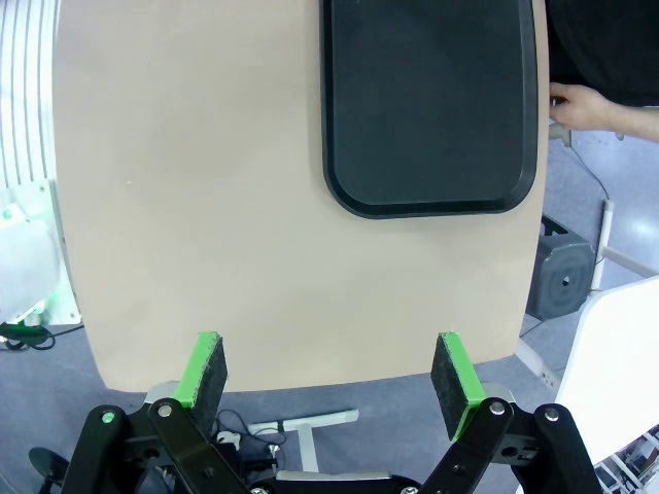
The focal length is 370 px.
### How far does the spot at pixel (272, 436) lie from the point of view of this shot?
It's 161 cm away.

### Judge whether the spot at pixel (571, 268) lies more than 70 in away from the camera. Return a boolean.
false

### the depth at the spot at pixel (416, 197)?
Roughly 41 cm from the viewpoint.

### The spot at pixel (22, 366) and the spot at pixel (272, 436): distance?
roughly 132 cm

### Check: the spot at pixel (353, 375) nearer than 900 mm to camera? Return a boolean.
true

